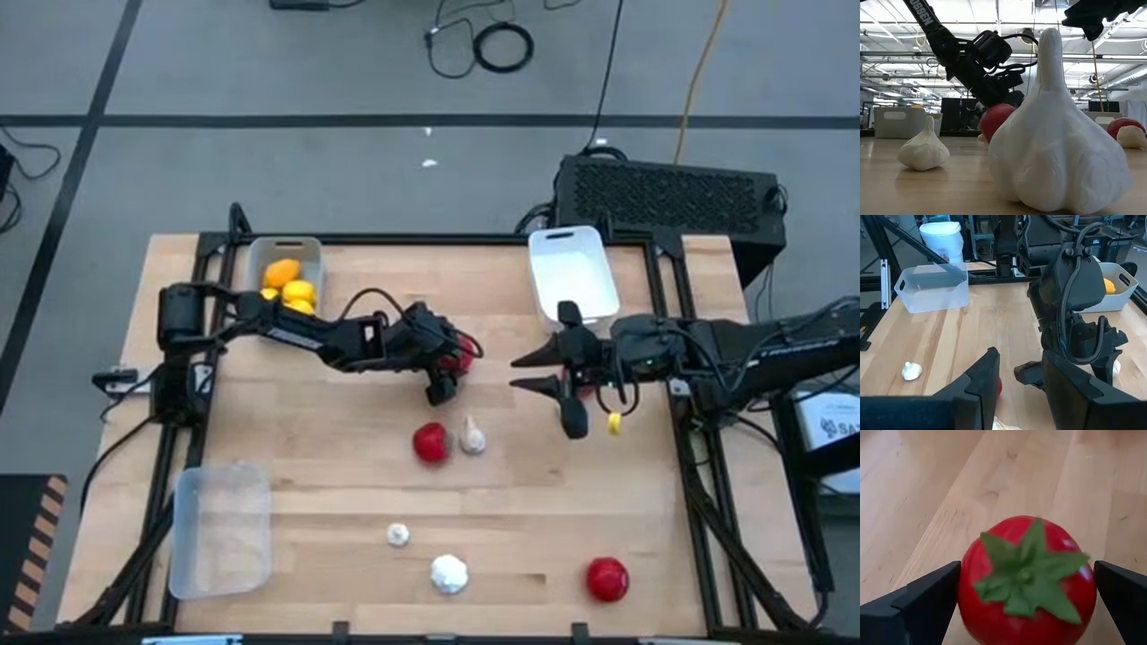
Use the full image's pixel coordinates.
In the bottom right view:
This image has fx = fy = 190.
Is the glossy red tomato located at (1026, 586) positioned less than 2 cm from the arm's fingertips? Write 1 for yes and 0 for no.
0
